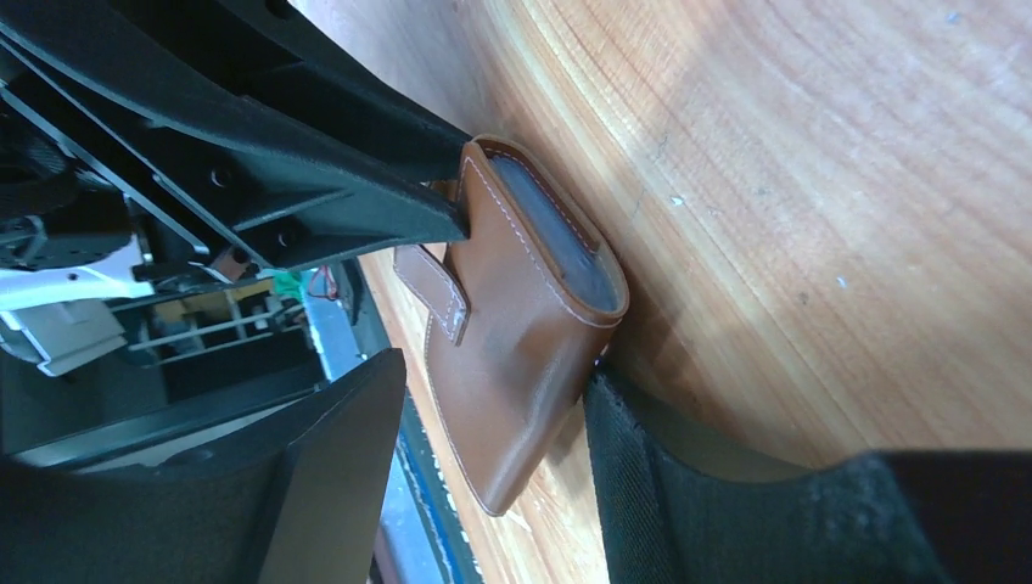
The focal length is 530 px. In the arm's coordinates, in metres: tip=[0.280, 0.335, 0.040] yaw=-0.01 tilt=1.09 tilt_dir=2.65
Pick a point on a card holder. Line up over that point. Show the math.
Card holder: pixel (525, 297)
Spot straight below the gripper: (495, 356)
Gap right in the image ≈ 0.012 m
Gap up in the image ≈ 0.023 m
Image right, in the arm's axes = (cos(yaw), sin(yaw)) = (cos(-0.01), sin(-0.01)) = (1.000, -0.010)
Image up, in the arm's axes = (-sin(yaw), cos(yaw)) = (0.010, 1.000)
Move = gap right × image right + gap up × image up = 0.012 × (1.000, -0.010) + 0.023 × (0.010, 1.000) = (0.012, 0.023) m
Target = tip + move = (0.280, 0.335) + (0.012, 0.023) = (0.292, 0.358) m
Length of the move = √(0.012² + 0.023²) = 0.026 m
Lined up already (within 0.02 m)? 0.026 ≥ 0.02, so no
